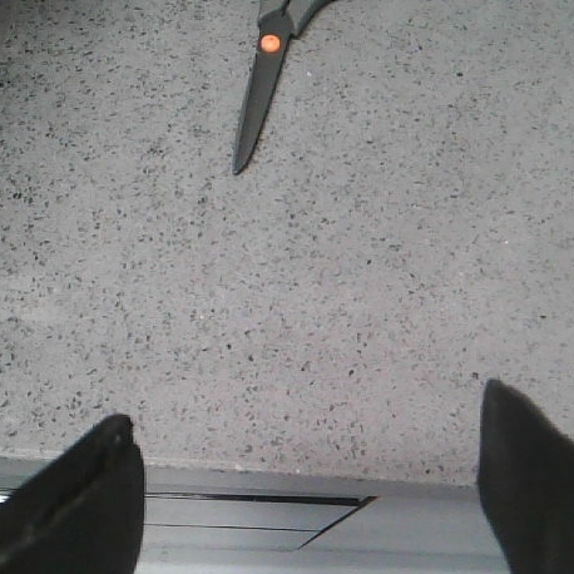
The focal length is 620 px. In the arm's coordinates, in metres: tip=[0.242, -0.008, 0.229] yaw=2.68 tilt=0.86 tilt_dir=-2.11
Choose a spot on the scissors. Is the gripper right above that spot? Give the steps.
Scissors: at (288, 24)
Where the gripper would land: (288, 536)
Gap right in the picture ≈ -0.001 m
Gap up in the picture ≈ 0.252 m
Picture right, in the arm's axes = (cos(yaw), sin(yaw)) = (cos(2.68), sin(2.68)) = (-0.895, 0.445)
Picture up, in the arm's axes = (-sin(yaw), cos(yaw)) = (-0.445, -0.895)
Move = gap right × picture right + gap up × picture up = -0.001 × (-0.895, 0.445) + 0.252 × (-0.445, -0.895) = (-0.111, -0.226) m
New position = tip + move = (0.242, -0.008) + (-0.111, -0.226) = (0.131, -0.234) m
Length of the move = √((-0.111)² + (-0.226)²) = 0.252 m
Lined up (within 0.02 m)? 0.252 ≥ 0.02, so no
